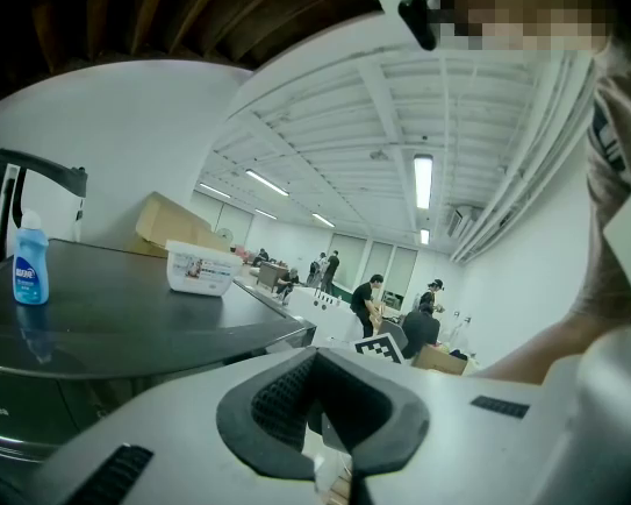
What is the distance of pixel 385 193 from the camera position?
3.21 m

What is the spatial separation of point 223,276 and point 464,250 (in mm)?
4710

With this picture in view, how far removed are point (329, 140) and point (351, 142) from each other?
0.32 metres

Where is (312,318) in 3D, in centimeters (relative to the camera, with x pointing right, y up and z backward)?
(-6.6, -128.6, -328.0)

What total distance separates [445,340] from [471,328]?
0.68 metres

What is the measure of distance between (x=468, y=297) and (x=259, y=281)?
5.52m

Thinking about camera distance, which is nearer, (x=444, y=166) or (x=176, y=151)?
(x=176, y=151)

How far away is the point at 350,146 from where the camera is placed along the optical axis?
217.9cm

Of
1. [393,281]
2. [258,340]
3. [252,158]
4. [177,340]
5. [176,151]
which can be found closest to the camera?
[177,340]

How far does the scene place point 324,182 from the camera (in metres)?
3.56

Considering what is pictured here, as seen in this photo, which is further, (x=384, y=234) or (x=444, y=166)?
(x=384, y=234)

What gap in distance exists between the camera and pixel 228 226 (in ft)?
17.73

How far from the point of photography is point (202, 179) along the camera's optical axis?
4.59m

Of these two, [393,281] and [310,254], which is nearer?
[393,281]

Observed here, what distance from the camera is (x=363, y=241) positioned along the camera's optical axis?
4.75 m

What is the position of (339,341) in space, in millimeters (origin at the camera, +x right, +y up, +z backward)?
(430, -1546, -2814)

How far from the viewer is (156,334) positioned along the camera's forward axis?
16.1cm

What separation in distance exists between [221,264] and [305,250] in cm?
475.5

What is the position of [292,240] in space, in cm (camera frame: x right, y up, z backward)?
(-70.3, 37.6, -528.4)

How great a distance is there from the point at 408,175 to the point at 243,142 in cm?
283.7

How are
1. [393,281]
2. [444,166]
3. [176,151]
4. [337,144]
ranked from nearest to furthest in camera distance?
[176,151] → [444,166] → [337,144] → [393,281]

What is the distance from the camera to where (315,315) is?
3.25m

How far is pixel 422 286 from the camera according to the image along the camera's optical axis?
13.564ft
